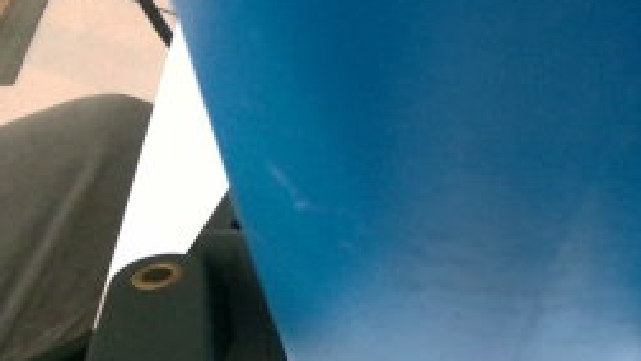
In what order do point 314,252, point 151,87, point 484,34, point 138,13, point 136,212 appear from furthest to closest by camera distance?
point 138,13 → point 151,87 → point 136,212 → point 314,252 → point 484,34

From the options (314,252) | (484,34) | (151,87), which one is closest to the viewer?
(484,34)

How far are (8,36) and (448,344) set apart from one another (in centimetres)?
152.4

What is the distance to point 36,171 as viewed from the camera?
423mm

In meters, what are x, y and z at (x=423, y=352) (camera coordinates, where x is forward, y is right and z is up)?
(0.066, 0.012, -0.020)

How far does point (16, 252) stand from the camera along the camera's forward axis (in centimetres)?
41.1

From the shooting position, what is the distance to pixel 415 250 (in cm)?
5.2

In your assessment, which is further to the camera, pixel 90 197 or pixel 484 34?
pixel 90 197

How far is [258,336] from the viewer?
84mm

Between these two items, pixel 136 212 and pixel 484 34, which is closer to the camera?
pixel 484 34

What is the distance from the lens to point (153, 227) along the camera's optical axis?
28.5 cm

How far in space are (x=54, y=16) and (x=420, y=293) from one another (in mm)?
1523

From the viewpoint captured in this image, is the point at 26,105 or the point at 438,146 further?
the point at 26,105

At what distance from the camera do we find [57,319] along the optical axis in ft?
1.381

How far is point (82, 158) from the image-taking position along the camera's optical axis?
0.431 meters

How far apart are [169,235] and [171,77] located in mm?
105

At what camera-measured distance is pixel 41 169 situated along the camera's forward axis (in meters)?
0.423

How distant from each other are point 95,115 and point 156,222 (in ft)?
0.675

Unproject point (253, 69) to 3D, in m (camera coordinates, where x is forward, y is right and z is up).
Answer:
(0.043, -0.005, 0.009)

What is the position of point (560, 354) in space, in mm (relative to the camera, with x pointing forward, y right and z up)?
(63, 28, -21)

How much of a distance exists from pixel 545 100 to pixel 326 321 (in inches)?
1.62

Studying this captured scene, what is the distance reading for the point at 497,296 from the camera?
55mm
